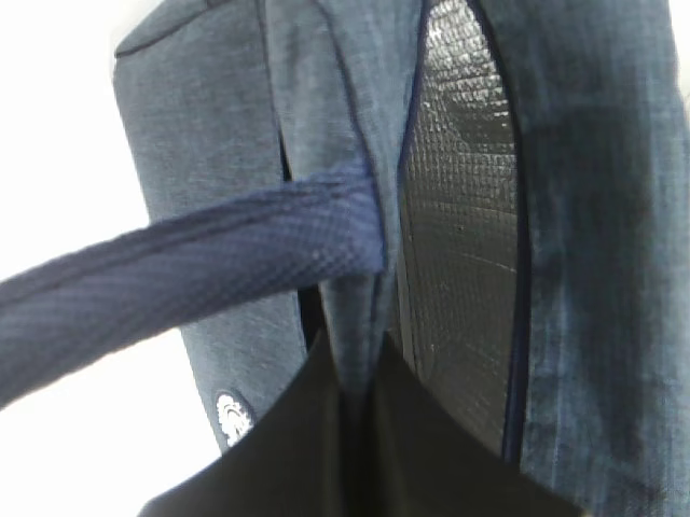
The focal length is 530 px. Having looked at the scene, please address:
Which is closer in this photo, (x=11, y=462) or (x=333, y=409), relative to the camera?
(x=333, y=409)

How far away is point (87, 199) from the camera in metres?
0.26

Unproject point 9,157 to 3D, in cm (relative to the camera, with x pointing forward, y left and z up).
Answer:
(24.5, 15.4, 3.8)

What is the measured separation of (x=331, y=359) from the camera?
102 mm

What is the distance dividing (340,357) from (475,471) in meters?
0.04

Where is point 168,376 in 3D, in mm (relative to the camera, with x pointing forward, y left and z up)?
(295, 98, -75)

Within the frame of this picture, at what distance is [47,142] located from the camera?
0.25 meters

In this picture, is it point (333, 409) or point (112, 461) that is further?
point (112, 461)

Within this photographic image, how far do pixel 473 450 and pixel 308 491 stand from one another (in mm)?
25

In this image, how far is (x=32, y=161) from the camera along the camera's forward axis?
249mm

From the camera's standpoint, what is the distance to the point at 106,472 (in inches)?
11.51

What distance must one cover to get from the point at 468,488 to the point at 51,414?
0.916 feet

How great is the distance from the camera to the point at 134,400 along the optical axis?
292 millimetres

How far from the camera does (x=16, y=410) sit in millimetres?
271

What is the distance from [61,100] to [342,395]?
0.737ft

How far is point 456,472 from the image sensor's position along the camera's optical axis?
0.07 meters
